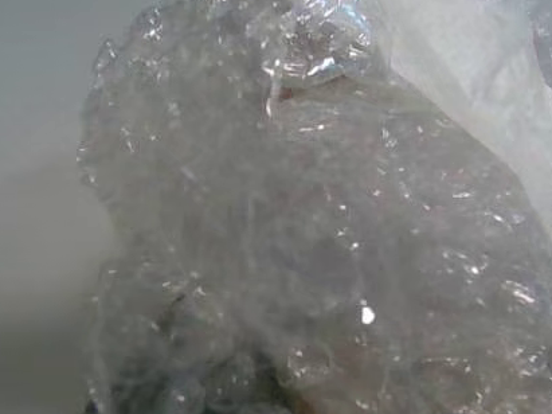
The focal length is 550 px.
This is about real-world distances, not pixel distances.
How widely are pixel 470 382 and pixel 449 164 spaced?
27 mm

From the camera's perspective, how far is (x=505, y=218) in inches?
2.59

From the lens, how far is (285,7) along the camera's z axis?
77 millimetres

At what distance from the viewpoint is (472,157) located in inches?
2.77

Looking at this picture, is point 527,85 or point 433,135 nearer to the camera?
point 433,135

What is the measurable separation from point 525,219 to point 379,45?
0.033 meters

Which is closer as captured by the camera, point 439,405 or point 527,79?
point 439,405

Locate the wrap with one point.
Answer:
[361,316]

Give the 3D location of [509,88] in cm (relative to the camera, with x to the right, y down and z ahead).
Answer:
(4.5, -2.3, 10.2)

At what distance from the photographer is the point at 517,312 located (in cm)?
6.0

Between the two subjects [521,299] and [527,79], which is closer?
[521,299]

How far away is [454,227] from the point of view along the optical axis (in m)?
0.064

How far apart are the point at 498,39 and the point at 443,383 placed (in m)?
0.076

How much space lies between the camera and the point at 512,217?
66 mm

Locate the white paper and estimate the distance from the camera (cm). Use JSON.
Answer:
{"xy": [469, 47], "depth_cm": 10.2}

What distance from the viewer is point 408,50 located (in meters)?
0.093

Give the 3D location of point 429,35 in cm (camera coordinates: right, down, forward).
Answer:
(2.7, -3.0, 9.7)

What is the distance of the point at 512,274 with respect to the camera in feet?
0.204
